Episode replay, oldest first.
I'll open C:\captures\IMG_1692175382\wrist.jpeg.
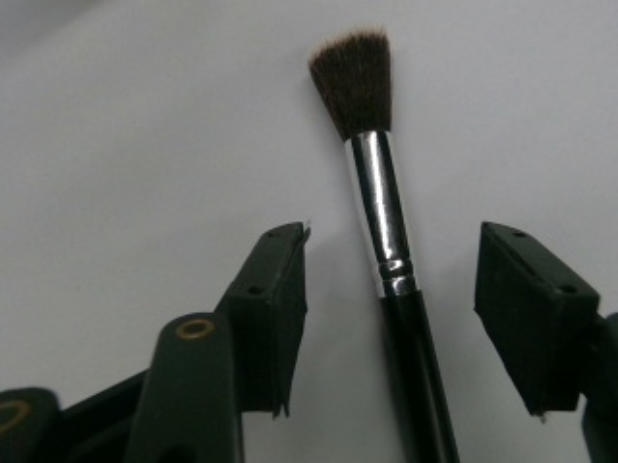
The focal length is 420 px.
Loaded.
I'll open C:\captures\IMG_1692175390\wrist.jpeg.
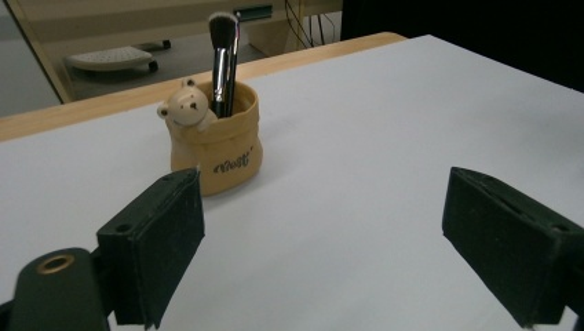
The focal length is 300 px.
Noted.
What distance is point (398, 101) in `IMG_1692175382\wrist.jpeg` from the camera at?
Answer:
12.9 centimetres
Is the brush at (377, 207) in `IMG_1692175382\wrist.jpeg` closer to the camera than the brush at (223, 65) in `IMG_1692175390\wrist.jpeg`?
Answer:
yes
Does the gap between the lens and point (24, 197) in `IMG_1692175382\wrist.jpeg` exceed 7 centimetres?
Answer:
yes
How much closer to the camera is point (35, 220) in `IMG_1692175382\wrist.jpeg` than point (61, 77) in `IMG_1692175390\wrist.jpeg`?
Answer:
113.1 centimetres
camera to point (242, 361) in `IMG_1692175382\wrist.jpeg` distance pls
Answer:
7.1 centimetres
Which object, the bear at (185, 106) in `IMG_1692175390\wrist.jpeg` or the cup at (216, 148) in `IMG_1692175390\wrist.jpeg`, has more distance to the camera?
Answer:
the cup
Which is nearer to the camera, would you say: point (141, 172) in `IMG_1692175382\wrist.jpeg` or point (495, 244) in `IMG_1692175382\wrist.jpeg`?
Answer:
point (495, 244) in `IMG_1692175382\wrist.jpeg`
